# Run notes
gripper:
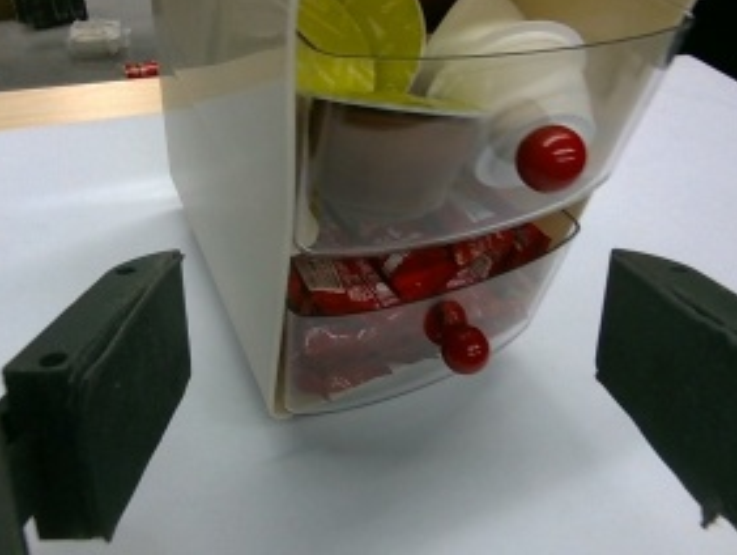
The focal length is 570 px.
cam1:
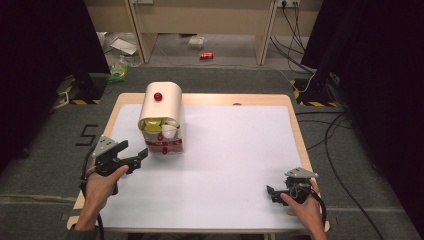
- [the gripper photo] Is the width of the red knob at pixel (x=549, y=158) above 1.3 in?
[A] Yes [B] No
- [B] No
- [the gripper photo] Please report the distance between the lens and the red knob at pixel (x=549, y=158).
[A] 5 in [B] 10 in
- [A] 5 in
